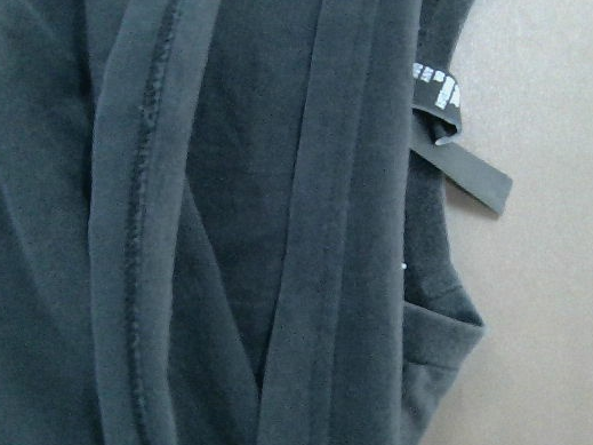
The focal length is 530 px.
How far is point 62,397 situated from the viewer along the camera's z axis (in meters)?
0.15

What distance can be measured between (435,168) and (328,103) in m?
0.04

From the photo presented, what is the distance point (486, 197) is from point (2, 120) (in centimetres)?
16.7

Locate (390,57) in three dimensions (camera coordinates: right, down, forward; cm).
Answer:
(3.4, -5.9, 19.2)

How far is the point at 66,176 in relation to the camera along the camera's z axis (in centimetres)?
17.1

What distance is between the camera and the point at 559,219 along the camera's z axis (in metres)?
0.19

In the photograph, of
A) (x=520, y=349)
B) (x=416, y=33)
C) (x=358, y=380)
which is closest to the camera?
(x=358, y=380)

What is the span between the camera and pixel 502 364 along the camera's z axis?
0.578ft

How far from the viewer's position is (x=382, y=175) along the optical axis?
179 mm

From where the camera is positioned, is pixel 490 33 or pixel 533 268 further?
pixel 490 33

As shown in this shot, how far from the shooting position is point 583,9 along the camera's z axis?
217 millimetres

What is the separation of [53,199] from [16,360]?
1.98 inches

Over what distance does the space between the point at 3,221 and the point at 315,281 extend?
101 mm

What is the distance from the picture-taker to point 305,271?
170 mm

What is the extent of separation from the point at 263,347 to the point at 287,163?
2.46 inches

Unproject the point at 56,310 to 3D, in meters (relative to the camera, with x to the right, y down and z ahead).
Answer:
(-0.073, 0.027, 0.161)

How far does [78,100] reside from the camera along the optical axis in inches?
7.07

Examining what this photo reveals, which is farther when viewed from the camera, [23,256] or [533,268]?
[533,268]

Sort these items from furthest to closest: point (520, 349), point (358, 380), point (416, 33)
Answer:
point (416, 33)
point (520, 349)
point (358, 380)

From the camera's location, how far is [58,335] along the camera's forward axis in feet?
0.52

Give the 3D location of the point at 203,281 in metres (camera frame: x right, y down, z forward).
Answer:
(-0.029, 0.019, 0.166)

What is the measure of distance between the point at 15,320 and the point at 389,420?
11.7 centimetres

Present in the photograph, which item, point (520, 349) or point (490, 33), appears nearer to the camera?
point (520, 349)
